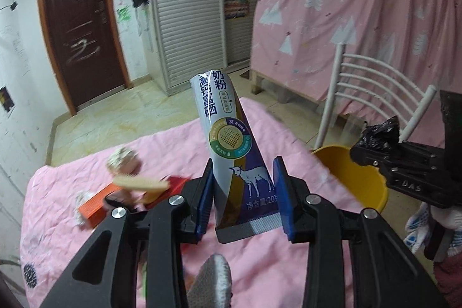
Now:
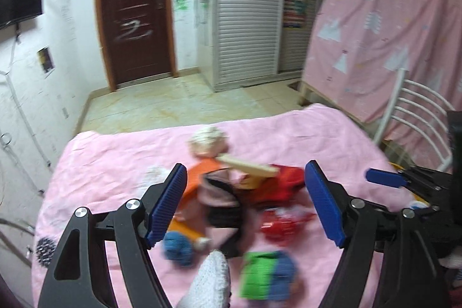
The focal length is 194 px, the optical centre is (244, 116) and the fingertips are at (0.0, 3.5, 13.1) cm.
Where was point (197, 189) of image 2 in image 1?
[102, 209]
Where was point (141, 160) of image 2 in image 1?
[77, 187]
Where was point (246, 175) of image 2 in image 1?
[145, 191]
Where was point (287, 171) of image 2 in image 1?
[181, 181]
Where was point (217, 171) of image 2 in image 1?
[113, 192]
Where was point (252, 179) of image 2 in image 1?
[148, 194]
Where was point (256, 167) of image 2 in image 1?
[141, 185]
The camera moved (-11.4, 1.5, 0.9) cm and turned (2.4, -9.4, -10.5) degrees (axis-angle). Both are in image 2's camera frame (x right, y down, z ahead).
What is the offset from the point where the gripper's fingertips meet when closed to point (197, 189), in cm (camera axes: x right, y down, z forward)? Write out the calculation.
In image 1: (102, 209)
Lens distortion: too large to triangulate
Depth by eye ≈ 19.2 cm
Right of the camera ≈ -4.9 cm
Down from the camera ≈ 7.8 cm
Offset = (right, down, depth) - fingertips = (-4.9, 7.8, 19.2) - (0.0, 3.5, 13.1) = (-4.9, 4.3, 6.1) cm
Is that point where the fingertips would close? no
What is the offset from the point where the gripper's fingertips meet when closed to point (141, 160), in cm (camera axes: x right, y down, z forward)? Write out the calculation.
In image 1: (77, 187)
Lens distortion: too large to triangulate
Depth by eye ≈ 26.4 cm
Right of the camera ≈ -16.0 cm
Down from the camera ≈ 6.9 cm
Offset = (right, down, depth) - fingertips = (-16.0, 6.9, 26.4) - (0.0, 3.5, 13.1) = (-16.0, 3.4, 13.3) cm
Is that point where the fingertips would close? no
